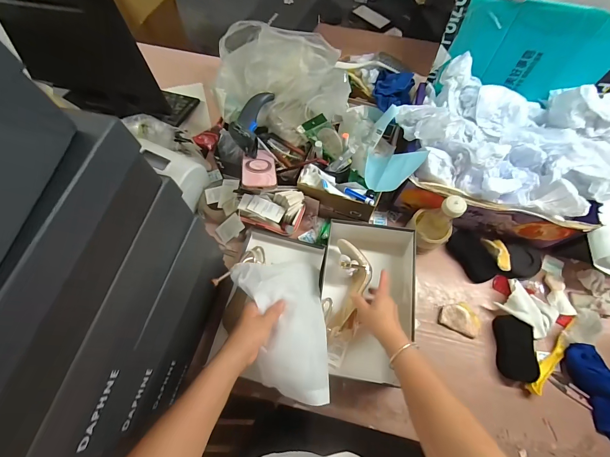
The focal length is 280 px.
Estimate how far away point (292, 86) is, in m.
0.623
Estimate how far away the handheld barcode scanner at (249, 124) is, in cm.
65.3
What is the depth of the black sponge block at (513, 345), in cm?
58.9
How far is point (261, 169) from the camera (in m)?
0.623
